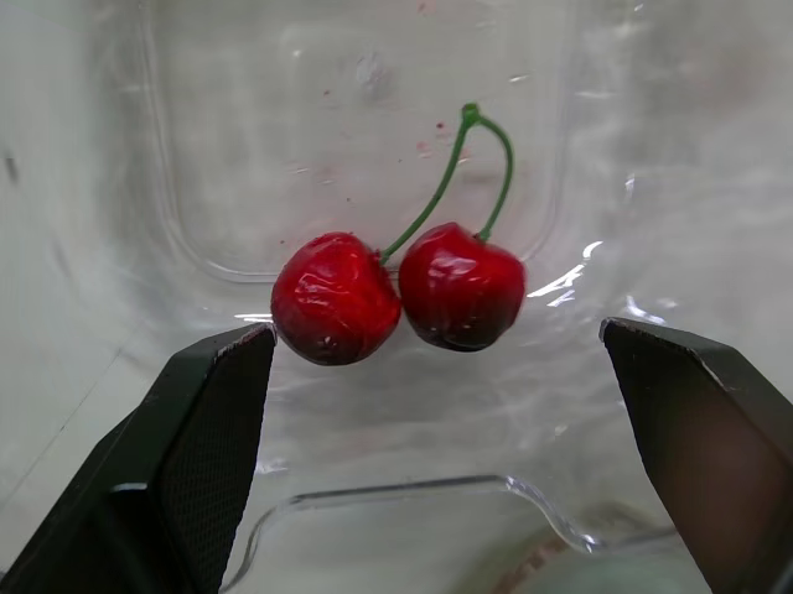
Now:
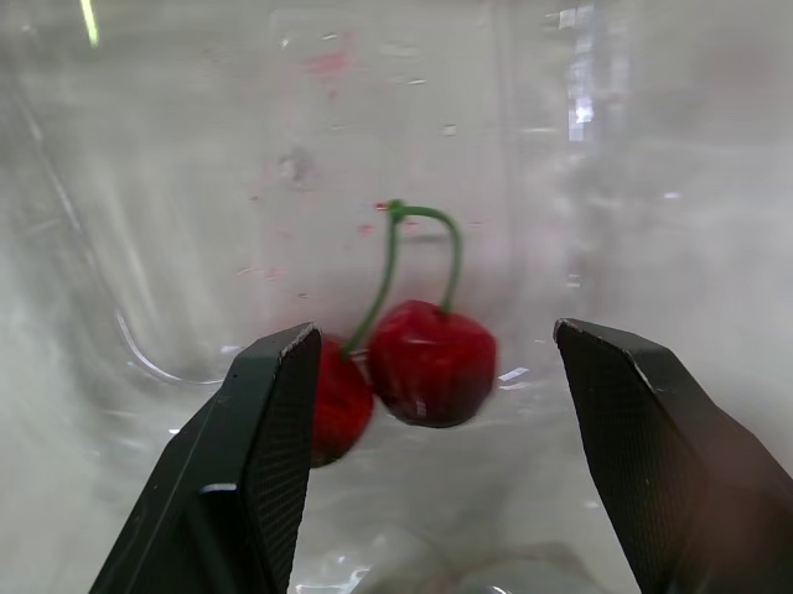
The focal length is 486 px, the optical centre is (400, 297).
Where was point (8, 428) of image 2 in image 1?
hidden
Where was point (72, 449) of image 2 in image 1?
hidden
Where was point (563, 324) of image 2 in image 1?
on the gripper
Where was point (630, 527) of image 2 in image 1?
on the gripper
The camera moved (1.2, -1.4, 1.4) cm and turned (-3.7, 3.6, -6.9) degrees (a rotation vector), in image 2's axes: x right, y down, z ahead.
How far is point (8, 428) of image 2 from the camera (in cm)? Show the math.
Match in image 1: hidden, so can't triangulate
Estimated depth ≈ 12.3 cm
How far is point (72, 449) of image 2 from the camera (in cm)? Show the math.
Match in image 1: hidden, so can't triangulate
Estimated depth ≈ 12.8 cm
